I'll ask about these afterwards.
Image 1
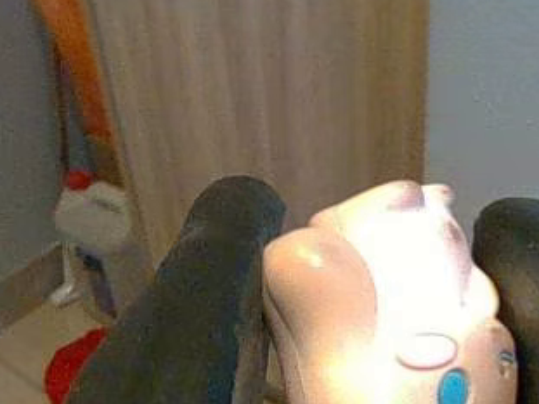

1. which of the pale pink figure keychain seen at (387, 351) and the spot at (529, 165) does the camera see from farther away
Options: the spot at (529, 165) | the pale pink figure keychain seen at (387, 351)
the spot at (529, 165)
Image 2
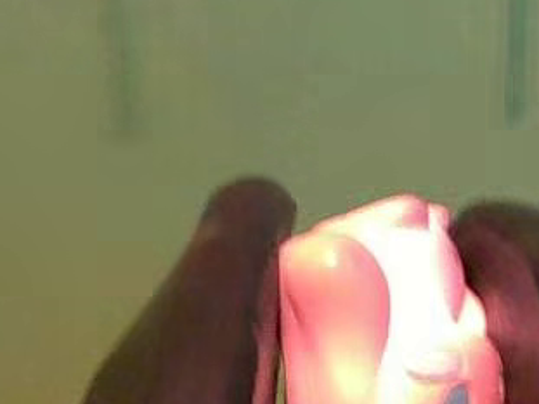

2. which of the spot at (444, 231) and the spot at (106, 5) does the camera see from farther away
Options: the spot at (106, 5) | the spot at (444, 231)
the spot at (106, 5)
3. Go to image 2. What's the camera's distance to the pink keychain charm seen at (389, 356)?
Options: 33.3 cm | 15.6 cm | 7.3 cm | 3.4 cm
7.3 cm
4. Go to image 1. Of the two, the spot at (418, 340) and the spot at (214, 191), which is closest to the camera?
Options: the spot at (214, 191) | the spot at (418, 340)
the spot at (418, 340)
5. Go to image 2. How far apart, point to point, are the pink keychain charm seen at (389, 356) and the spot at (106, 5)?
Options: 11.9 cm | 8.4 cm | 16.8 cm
11.9 cm
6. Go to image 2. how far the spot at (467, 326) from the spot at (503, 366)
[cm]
0.5 cm
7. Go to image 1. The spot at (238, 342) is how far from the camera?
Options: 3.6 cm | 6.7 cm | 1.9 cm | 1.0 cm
6.7 cm
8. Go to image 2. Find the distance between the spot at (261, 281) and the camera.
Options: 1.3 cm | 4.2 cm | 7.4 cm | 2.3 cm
7.4 cm
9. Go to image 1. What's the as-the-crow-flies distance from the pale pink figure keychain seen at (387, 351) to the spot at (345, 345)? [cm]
0.4 cm
